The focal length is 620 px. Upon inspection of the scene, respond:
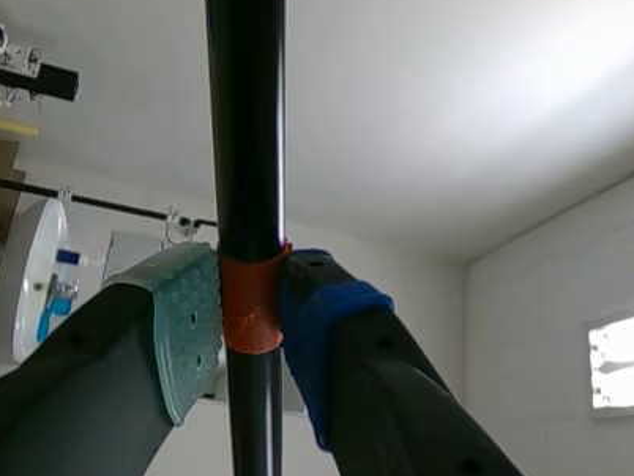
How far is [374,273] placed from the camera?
8.843 feet

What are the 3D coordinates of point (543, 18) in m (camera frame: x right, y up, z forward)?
(0.522, 0.508, 1.434)

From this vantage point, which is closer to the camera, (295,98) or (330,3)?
(330,3)

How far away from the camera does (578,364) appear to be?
205.8cm

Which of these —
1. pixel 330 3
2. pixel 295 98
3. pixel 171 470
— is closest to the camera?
pixel 330 3

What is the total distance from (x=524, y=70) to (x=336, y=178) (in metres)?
0.82

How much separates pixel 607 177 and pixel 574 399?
743mm

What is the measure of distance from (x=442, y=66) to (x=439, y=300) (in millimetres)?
1361

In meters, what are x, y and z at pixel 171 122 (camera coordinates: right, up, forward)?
(-0.459, 0.364, 1.943)

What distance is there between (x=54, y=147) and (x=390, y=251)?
4.709ft

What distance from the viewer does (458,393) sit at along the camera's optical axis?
8.683 ft

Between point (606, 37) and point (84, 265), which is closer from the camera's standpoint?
point (606, 37)

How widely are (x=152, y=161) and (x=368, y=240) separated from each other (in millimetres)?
1011

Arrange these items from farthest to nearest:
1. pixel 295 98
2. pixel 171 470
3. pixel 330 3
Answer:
pixel 171 470, pixel 295 98, pixel 330 3

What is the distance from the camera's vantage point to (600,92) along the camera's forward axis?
5.433 ft

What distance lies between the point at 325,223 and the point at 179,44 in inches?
46.00

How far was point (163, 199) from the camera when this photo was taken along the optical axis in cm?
243.1

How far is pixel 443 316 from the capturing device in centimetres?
273.8

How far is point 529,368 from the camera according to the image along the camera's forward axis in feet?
7.50

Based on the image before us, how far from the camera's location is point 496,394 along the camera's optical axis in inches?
96.07

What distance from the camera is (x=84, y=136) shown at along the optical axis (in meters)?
2.08

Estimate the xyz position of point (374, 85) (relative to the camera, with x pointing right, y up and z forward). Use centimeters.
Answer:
(15.9, 42.2, 172.8)

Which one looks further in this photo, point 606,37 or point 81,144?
point 81,144
